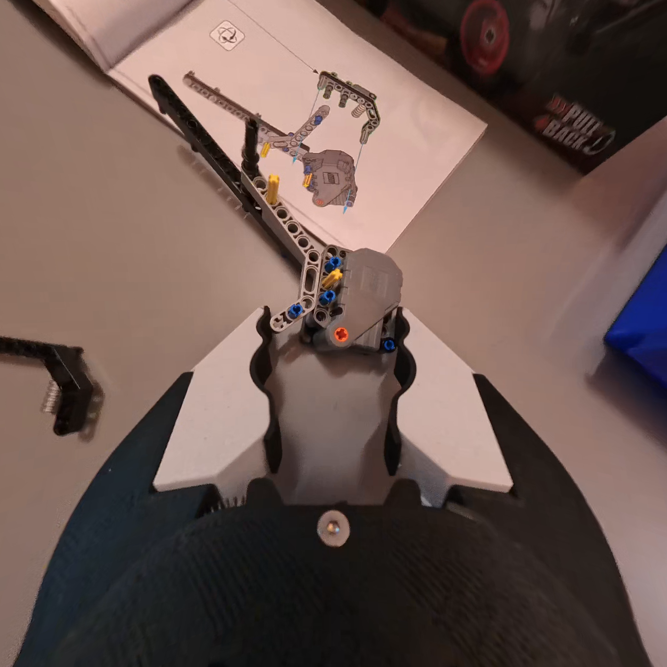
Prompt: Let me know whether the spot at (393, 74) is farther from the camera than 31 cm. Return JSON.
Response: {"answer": false}

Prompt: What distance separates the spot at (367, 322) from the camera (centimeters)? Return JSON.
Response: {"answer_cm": 13.0}

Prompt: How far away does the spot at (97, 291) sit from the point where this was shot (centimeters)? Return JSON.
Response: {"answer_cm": 14.9}

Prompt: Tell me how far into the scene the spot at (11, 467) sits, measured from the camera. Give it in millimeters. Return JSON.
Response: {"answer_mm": 134}

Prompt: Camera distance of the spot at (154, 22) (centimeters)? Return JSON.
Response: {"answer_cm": 16.5}

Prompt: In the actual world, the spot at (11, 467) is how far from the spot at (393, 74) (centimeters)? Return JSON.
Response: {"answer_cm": 30.4}

